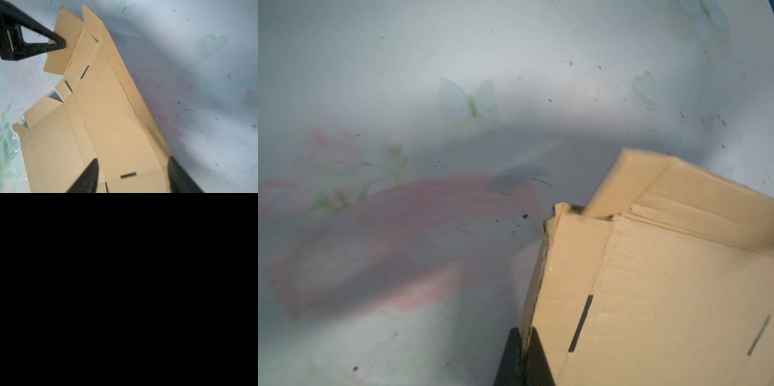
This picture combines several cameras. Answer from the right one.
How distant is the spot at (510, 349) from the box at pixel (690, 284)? 149 mm
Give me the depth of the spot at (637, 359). 146 mm
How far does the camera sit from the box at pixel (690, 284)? 150 mm
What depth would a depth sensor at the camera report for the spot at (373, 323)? 126 mm
